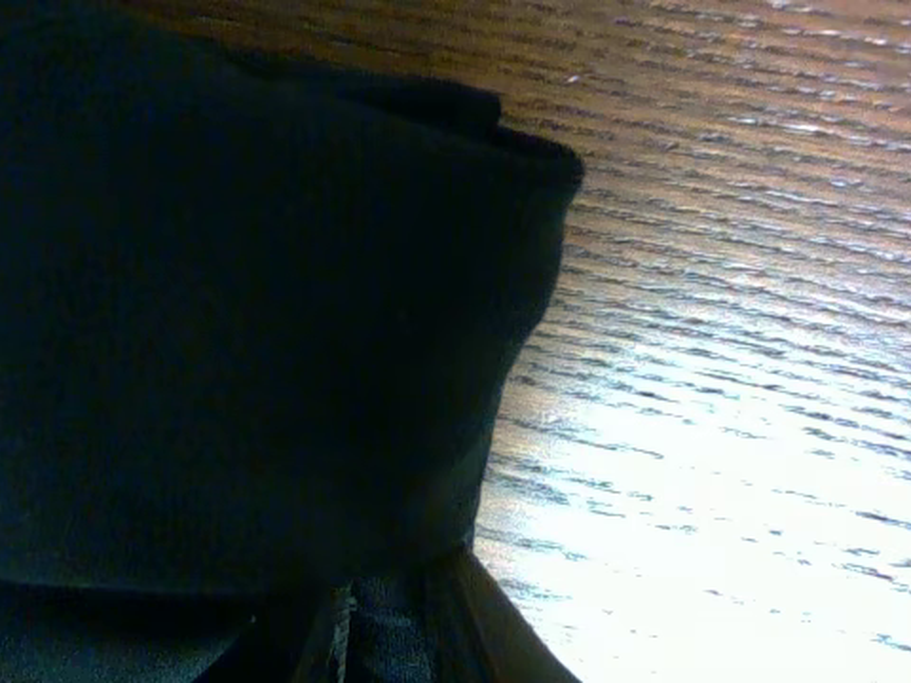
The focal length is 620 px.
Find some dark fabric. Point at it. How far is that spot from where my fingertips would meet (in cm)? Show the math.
Where the fingertips would meet: pixel (384, 565), depth ≈ 9.5 cm
Dark fabric: pixel (173, 258), depth ≈ 8.1 cm
Ahead = object depth − fingertip depth = 8.1 − 9.5 = -1.4 cm
Right of the fingertips ≈ -2.8 cm
Down from the fingertips ≈ -4.5 cm
Distance = √(ahead² + right² + down²) = √((-1.4)² + (-2.8)² + (-4.5)²) = 5.5 cm
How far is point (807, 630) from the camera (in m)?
0.095
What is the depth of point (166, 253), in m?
0.081
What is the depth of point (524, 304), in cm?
8.0
